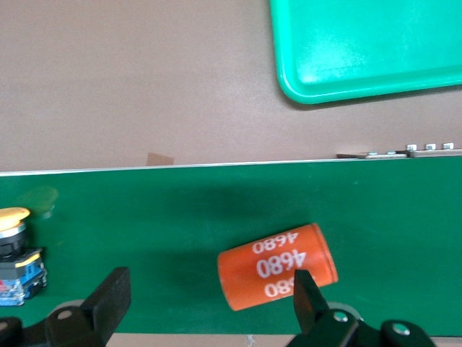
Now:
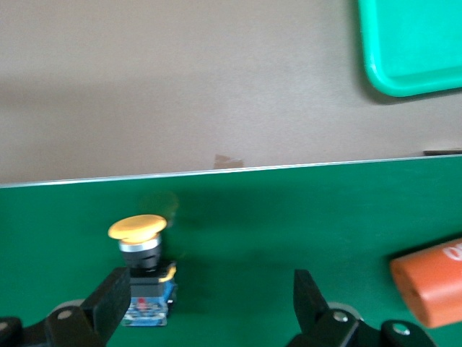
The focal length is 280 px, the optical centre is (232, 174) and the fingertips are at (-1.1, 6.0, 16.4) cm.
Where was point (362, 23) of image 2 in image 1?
[274, 35]
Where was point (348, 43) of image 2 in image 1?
[269, 52]
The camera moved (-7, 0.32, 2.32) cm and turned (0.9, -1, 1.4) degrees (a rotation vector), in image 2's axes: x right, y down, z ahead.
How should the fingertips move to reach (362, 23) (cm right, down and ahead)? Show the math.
In image 1: (274, 35)
Lens distortion: small
With the camera's turn undone = (274, 35) rotated by (-0.9, 1, -1.4) degrees = (275, 39)
Shift in x = 275 − 362 = -87 px
Pixels from centre = 275 − 232 = 43 px
Depth = (focal length × move right − pixels from centre × move ahead) ÷ shift = (280 × (-7) − 43 × 2.32) ÷ (-87) = (-1960 − 99.76) ÷ (-87) = -2059.76 ÷ (-87) = 23.7 cm
Right of the camera ≈ 11.1 cm
Down from the camera ≈ -12.9 cm
Offset = (right, down, depth) − fingertips = (11.1, -12.9, 23.7) − (-1.1, 6.0, 16.4) = (12.2, -18.9, 7.3) cm
Between the fingers? no
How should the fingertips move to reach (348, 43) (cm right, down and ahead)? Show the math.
In image 1: (269, 52)
Lens distortion: small
With the camera's turn undone = (269, 52) rotated by (-0.9, 1, -1.4) degrees = (271, 56)
Shift in x = 271 − 348 = -77 px
Pixels from centre = 271 − 232 = 39 px
Depth = (focal length × move right − pixels from centre × move ahead) ÷ shift = (280 × (-7) − 39 × 2.32) ÷ (-77) = (-1960 − 90.48) ÷ (-77) = -2050.48 ÷ (-77) = 26.6 cm
Right of the camera ≈ 11.1 cm
Down from the camera ≈ -12.6 cm
Offset = (right, down, depth) − fingertips = (11.1, -12.6, 26.6) − (-1.1, 6.0, 16.4) = (12.2, -18.6, 10.2) cm
Between the fingers? no
